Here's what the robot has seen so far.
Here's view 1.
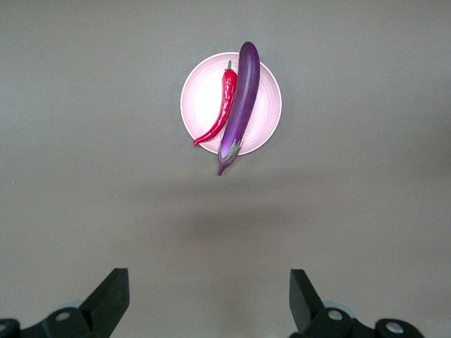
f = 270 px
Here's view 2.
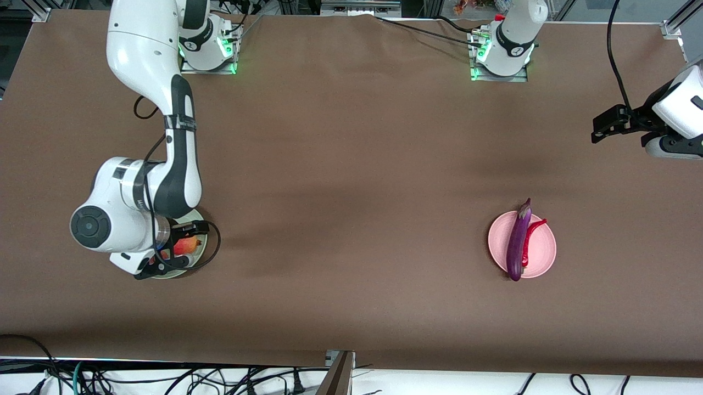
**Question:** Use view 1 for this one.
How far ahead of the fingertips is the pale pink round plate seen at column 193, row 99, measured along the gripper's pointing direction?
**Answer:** About 15.6 inches.

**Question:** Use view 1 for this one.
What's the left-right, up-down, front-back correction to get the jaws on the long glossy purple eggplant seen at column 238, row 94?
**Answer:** 1.1 inches to the right, 6.7 inches up and 13.3 inches forward.

